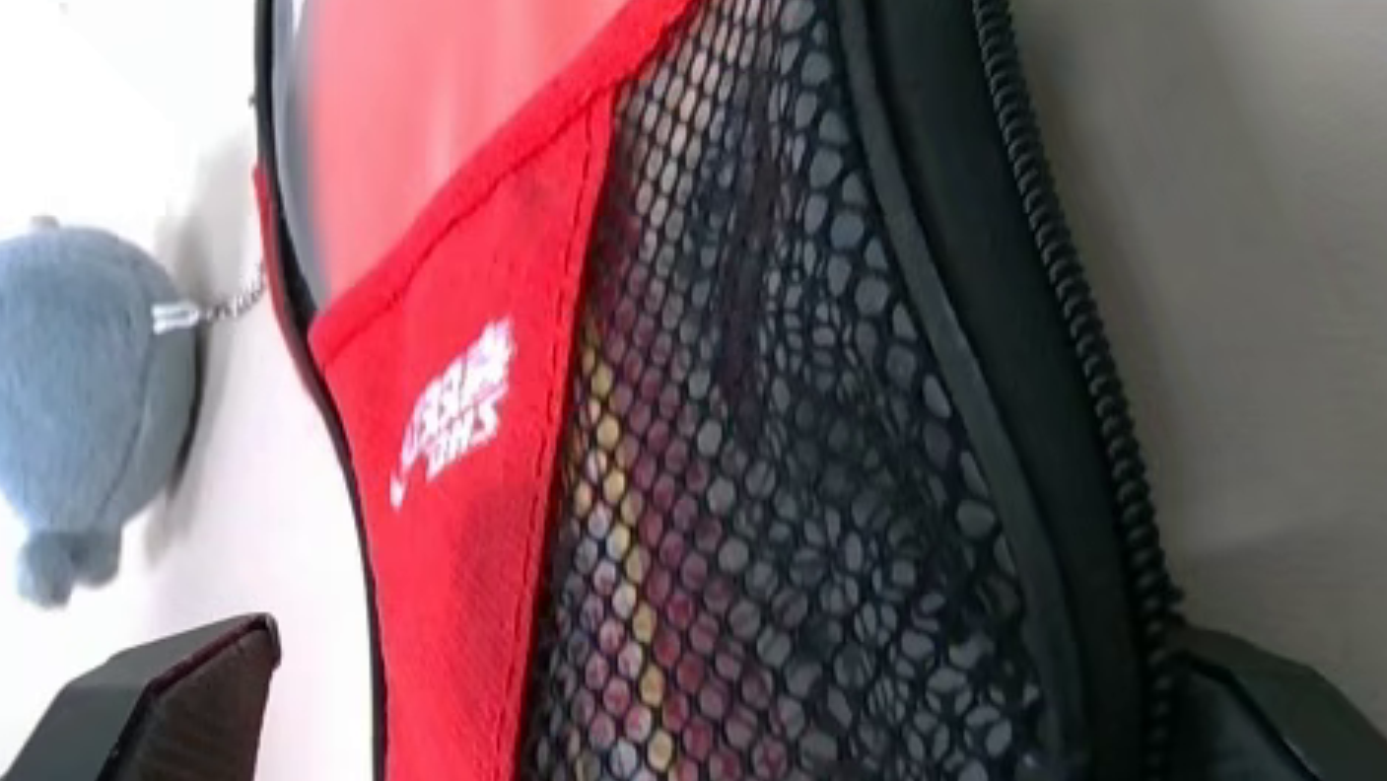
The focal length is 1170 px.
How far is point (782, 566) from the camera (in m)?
0.100
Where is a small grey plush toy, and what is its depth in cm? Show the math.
Pixel: (66, 338)
Endpoints: (14, 240), (141, 511)
Apparent span = √((141 − 14)² + (511 − 240)²) = 299 px
Real span ≈ 8.3 cm
Distance from the camera = focal length × real span / apparent span = 1170 × 8.3 / 299 = 32.5 cm
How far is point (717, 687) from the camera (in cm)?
10.7
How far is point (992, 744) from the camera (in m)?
0.084
